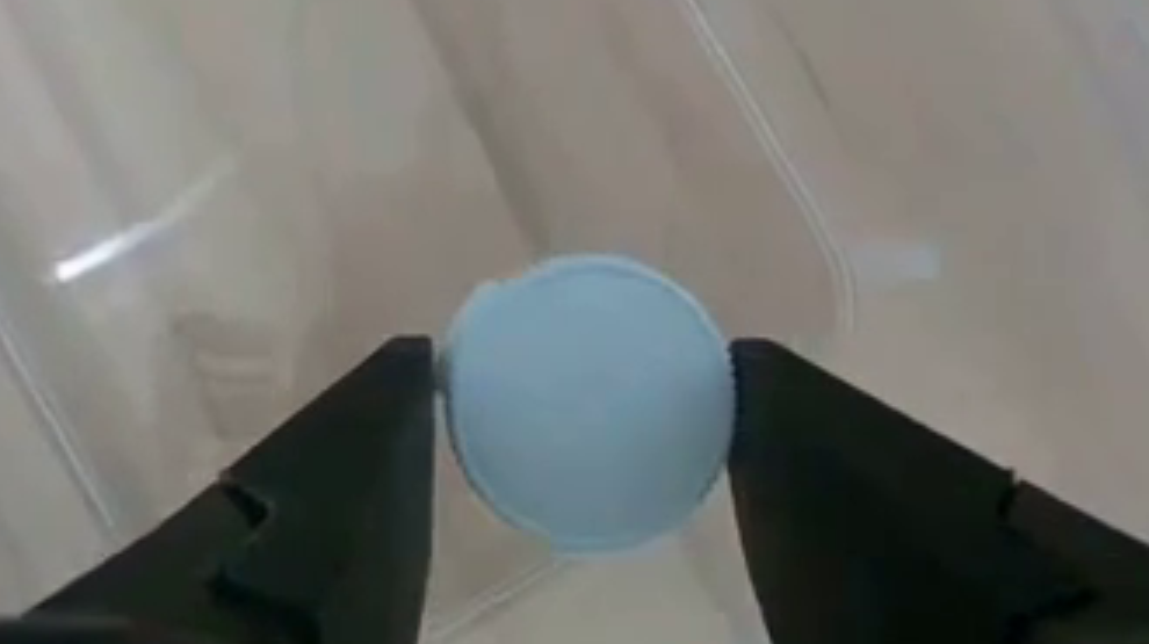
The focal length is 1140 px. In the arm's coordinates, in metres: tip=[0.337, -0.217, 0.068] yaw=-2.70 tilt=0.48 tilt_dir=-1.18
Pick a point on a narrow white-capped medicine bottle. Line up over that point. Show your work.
Narrow white-capped medicine bottle: at (579, 402)
Where the gripper would land: (585, 378)
Offset right in the image ≈ -0.001 m
Offset up in the image ≈ -0.002 m
Image right, in the arm's axes = (cos(yaw), sin(yaw)) = (cos(-2.70), sin(-2.70)) = (-0.904, -0.427)
Image up, in the arm's axes = (-sin(yaw), cos(yaw)) = (0.427, -0.904)
Move = offset right × image right + offset up × image up = -0.001 × (-0.904, -0.427) + (-0.002) × (0.427, -0.904) = (0.000, 0.002) m
Goal = tip + move = (0.337, -0.217) + (0.000, 0.002) = (0.337, -0.215) m
Length of the move = √(0.000² + 0.002²) = 0.002 m
Lined up before moving (within 0.02 m)? 0.002 < 0.02, so yes
